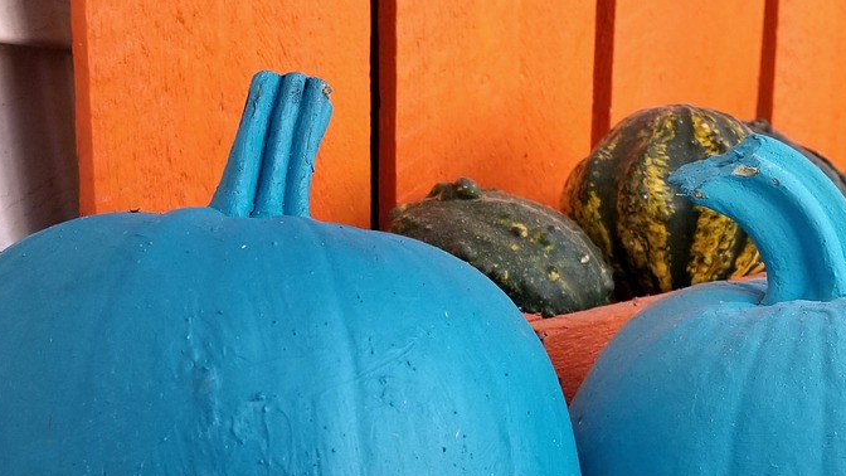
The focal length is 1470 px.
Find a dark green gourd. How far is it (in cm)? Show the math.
Location: (511, 246)
Opposite edges: (406, 203), (613, 291)
Size in the image = √((613 − 406)² + (291 − 203)²) = 225 px
Actual size ≈ 10.8 cm
Distance from the camera = focal length × actual size / size in the image = 1470 × 10.8 / 225 = 70.6 cm
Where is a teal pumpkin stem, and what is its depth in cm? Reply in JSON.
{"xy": [787, 221], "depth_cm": 57.3}
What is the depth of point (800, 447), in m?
0.518
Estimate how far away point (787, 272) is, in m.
0.573
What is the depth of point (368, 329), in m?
0.471
